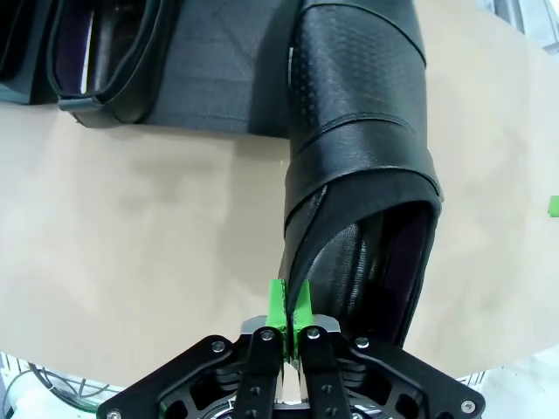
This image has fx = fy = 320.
In terms of distance to the camera, which is greater: the spot at pixel (251, 181) or the spot at pixel (316, 94)?
A) the spot at pixel (251, 181)
B) the spot at pixel (316, 94)
Answer: A) the spot at pixel (251, 181)
Depth reading at the spot at pixel (266, 140)?
A) 142.6 centimetres
B) 14.5 centimetres
C) 31.1 centimetres
D) 66.6 centimetres
Answer: C) 31.1 centimetres
Seen from the camera, which is farther off, the spot at pixel (530, 307) or the spot at pixel (34, 257)?
A) the spot at pixel (34, 257)
B) the spot at pixel (530, 307)
Answer: B) the spot at pixel (530, 307)
Compute the depth of the spot at pixel (27, 214) in camera coordinates.
A) 8.9 centimetres
B) 15.4 centimetres
C) 26.7 centimetres
D) 5.2 centimetres
Answer: C) 26.7 centimetres
The spot at pixel (151, 147) is how far from the camera?
A) 116.1 centimetres
B) 73.1 centimetres
C) 29.0 centimetres
D) 46.0 centimetres
Answer: C) 29.0 centimetres
If you measured straight from the spot at pixel (34, 257) to the spot at pixel (530, 307) with a ruler, what would you get?
A) 277.8 centimetres
B) 74.0 centimetres
C) 115.0 centimetres
D) 178.7 centimetres
Answer: B) 74.0 centimetres
Estimate how far the spot at pixel (27, 214) lies from the spot at pixel (316, 94) in the physical scene.
A) 32.6 centimetres
B) 3.2 centimetres
C) 15.0 centimetres
D) 7.0 centimetres
Answer: A) 32.6 centimetres
